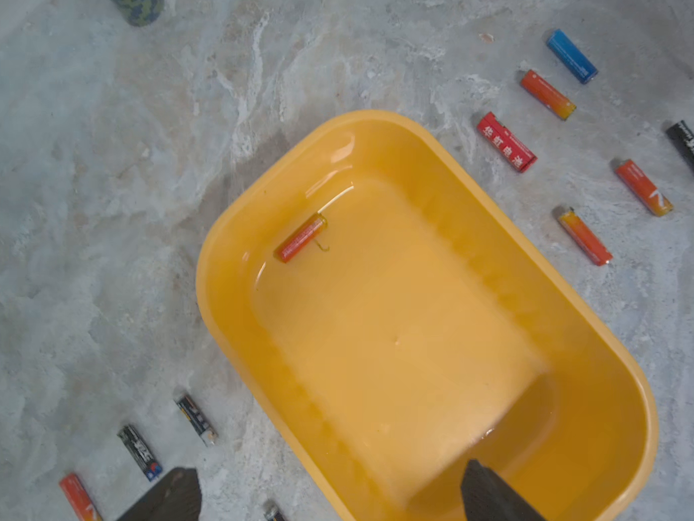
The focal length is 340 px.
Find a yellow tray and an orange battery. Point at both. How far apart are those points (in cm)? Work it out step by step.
Yellow tray: pixel (418, 351), depth: about 23.8 cm
Orange battery: pixel (535, 85), depth: about 24.5 cm
Offset in the image plane: about 20.0 cm
Depth offset = 24.5 - 23.8 = 0.7 cm
Total distance = sqrt(offset in the image plane^2 + depth offset^2) = sqrt(20.0^2 + 0.7^2) = 20.0 cm
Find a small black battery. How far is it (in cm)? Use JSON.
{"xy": [680, 133], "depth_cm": 23.8}
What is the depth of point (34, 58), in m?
0.284
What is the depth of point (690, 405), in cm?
22.5
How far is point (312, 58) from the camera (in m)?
0.267
